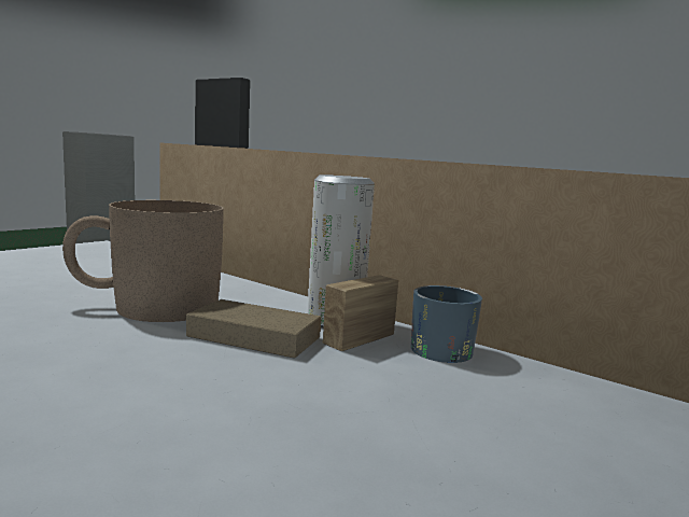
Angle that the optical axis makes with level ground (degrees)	11
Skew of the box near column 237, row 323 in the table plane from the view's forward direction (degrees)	72
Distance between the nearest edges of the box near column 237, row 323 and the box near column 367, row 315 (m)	0.007
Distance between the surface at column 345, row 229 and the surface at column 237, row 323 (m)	0.118
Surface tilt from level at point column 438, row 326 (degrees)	88
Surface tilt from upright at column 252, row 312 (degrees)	90
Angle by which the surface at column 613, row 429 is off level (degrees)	0
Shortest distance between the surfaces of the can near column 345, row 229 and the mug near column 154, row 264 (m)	0.085
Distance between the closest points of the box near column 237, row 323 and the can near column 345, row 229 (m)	0.020
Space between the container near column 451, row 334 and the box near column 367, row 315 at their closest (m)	0.021
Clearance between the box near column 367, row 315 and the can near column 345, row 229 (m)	0.007
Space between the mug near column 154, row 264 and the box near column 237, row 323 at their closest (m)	0.015
